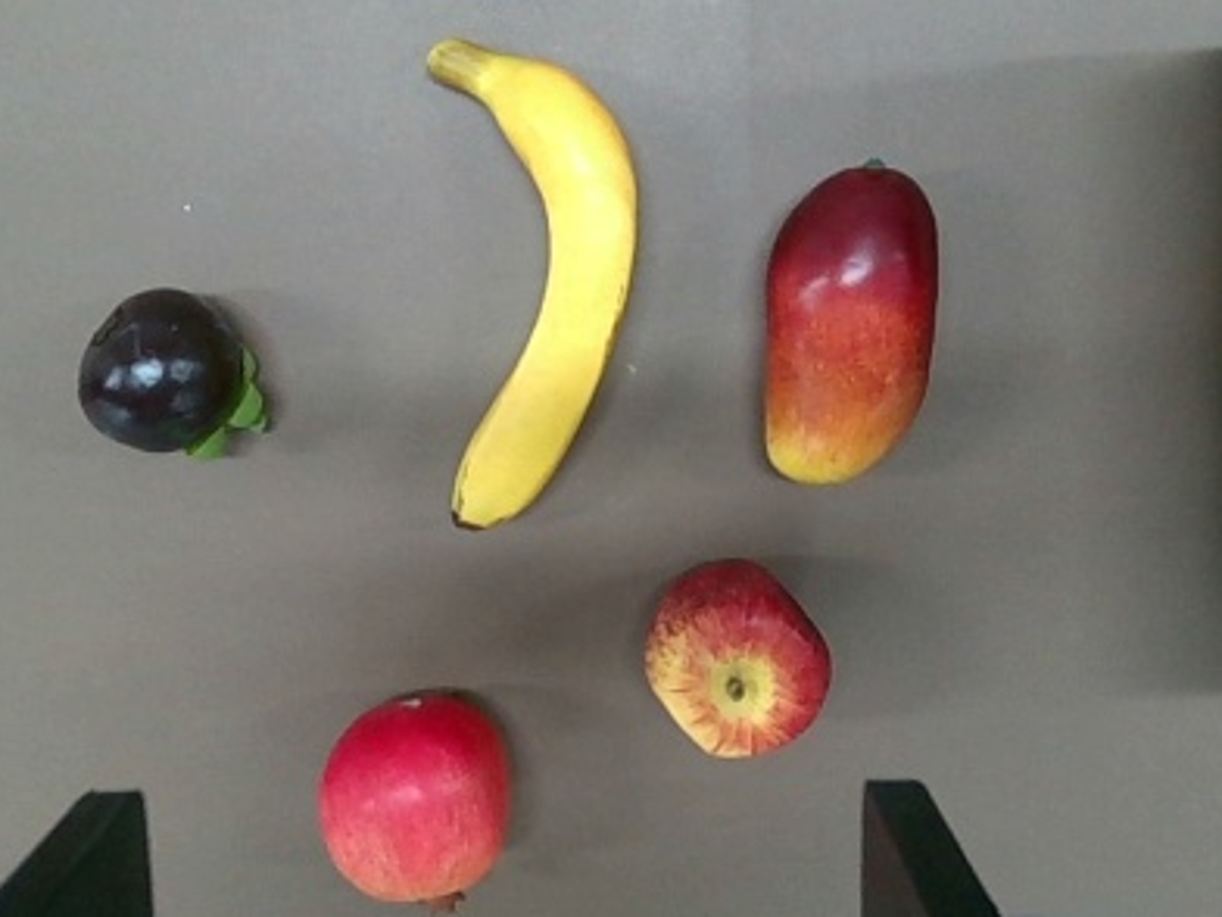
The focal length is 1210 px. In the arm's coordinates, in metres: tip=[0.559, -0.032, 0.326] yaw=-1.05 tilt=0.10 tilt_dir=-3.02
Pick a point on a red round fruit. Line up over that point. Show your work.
Red round fruit: at (416, 778)
Going straight down, the gripper lands at: (593, 380)
Offset right in the image ≈ -0.069 m
Offset up in the image ≈ -0.148 m
Image right, in the arm's axes = (cos(yaw), sin(yaw)) = (cos(-1.05), sin(-1.05)) = (0.498, -0.867)
Image up, in the arm's axes = (-sin(yaw), cos(yaw)) = (0.867, 0.498)
Move = offset right × image right + offset up × image up = -0.069 × (0.498, -0.867) + (-0.148) × (0.867, 0.498) = (-0.163, -0.014) m
Target = tip + move = (0.559, -0.032) + (-0.163, -0.014) = (0.396, -0.046) m
Distance to move = √((-0.163)² + (-0.014)²) = 0.164 m
Lined up before the move (within 0.02 m)? 0.164 ≥ 0.02, so no
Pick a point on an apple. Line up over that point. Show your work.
Apple: at (737, 656)
Going straight down, the gripper lands at: (593, 380)
Offset right in the image ≈ 0.053 m
Offset up in the image ≈ -0.099 m
Image right, in the arm's axes = (cos(yaw), sin(yaw)) = (cos(-1.05), sin(-1.05)) = (0.498, -0.867)
Image up, in the arm's axes = (-sin(yaw), cos(yaw)) = (0.867, 0.498)
Move = offset right × image right + offset up × image up = 0.053 × (0.498, -0.867) + (-0.099) × (0.867, 0.498) = (-0.059, -0.095) m
Target = tip + move = (0.559, -0.032) + (-0.059, -0.095) = (0.500, -0.127) m
Distance to move = √((-0.059)² + (-0.095)²) = 0.112 m
Lined up before the move (within 0.02 m)? 0.112 ≥ 0.02, so no
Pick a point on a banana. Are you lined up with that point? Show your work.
Banana: at (562, 132)
Going straight down, the gripper lands at: (593, 380)
Offset right in the image ≈ -0.010 m
Offset up in the image ≈ 0.093 m
Image right, in the arm's axes = (cos(yaw), sin(yaw)) = (cos(-1.05), sin(-1.05)) = (0.498, -0.867)
Image up, in the arm's axes = (-sin(yaw), cos(yaw)) = (0.867, 0.498)
Move = offset right × image right + offset up × image up = -0.010 × (0.498, -0.867) + 0.093 × (0.867, 0.498) = (0.076, 0.055) m
Target = tip + move = (0.559, -0.032) + (0.076, 0.055) = (0.635, 0.023) m
Distance to move = √(0.076² + 0.055²) = 0.094 m
Lined up (within 0.02 m)? 0.094 ≥ 0.02, so no
